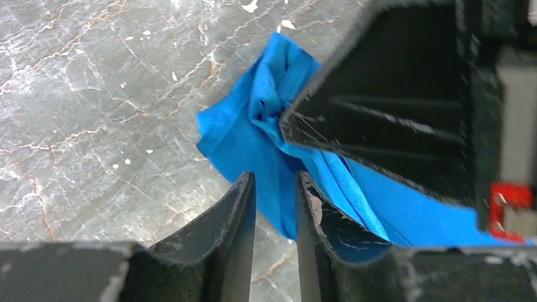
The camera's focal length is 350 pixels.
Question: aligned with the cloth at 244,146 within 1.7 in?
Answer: Yes

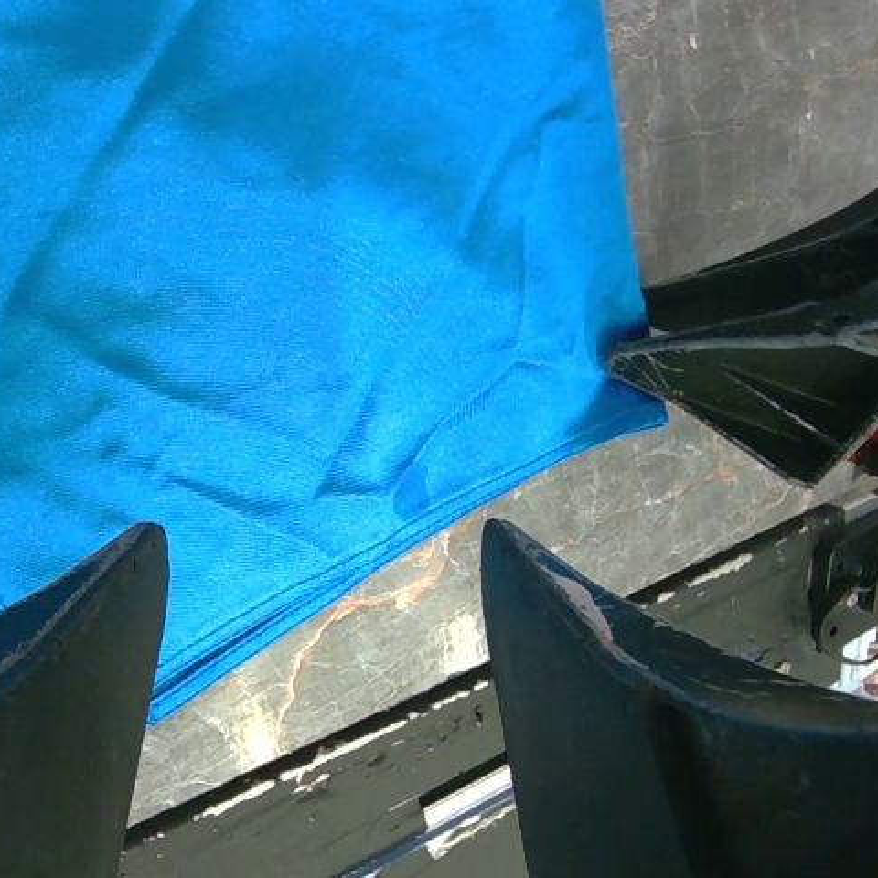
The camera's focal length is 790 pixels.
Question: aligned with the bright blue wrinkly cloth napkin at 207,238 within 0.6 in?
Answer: No

